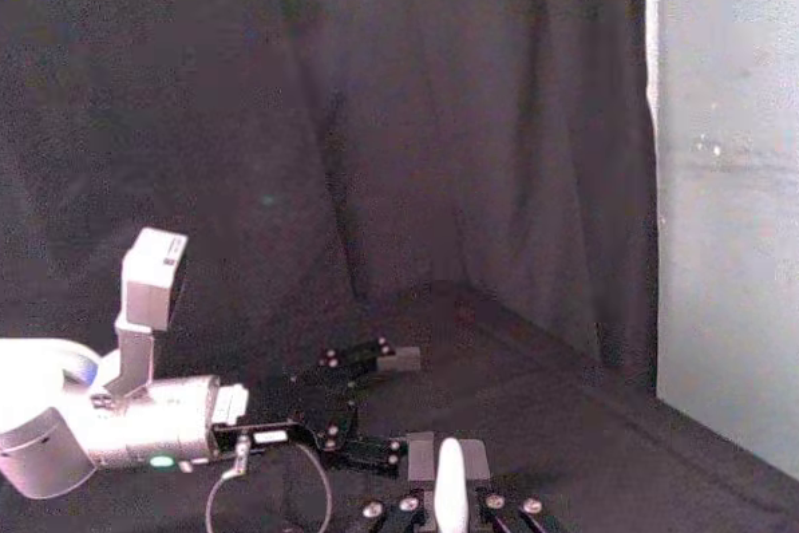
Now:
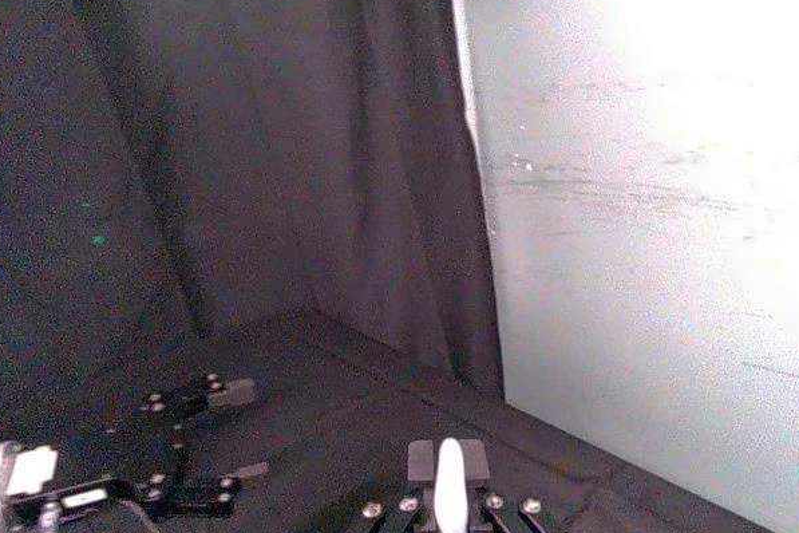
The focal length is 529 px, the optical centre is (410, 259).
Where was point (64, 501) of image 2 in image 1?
[254, 436]
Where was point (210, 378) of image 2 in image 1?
[381, 342]
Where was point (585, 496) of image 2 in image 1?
[774, 528]
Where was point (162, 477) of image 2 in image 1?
[337, 430]
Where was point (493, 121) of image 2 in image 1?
[677, 97]
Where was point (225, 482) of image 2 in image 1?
[394, 445]
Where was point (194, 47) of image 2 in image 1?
[373, 19]
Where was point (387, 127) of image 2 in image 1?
[557, 102]
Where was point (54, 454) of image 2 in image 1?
[245, 392]
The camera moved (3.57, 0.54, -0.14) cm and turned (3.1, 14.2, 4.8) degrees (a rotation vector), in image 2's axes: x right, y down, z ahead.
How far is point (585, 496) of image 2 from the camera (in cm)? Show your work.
Same point in image 1: (774, 528)
Lens distortion: small
Without the rotation = (774, 528) rotated by (-3.1, -14.2, -4.8) degrees = (632, 504)
Disparity in x = 632 − 585 = 47 px
Pixels from centre = 632 − 410 = 222 px
Depth = (focal length × move right − pixels from centre × move ahead) / disparity = (529 × 3.57 − 222 × (-0.14)) / 47 = (1888.53 − (-31.08)) / 47 = 1919.61 / 47 = 40.8 cm
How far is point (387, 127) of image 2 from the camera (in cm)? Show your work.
Same point in image 1: (557, 102)
Lens distortion: small
Without the rotation = (557, 102) rotated by (-3.1, -14.2, -4.8) degrees = (410, 132)
Disparity in x = 410 − 387 = 23 px
Pixels from centre = 410 − 410 = 0 px
Depth = (focal length × move right − pixels from centre × move ahead) / disparity = (529 × 3.57 − 0 × (-0.14)) / 23 = (1888.53 − 0) / 23 = 1888.53 / 23 = 82.1 cm
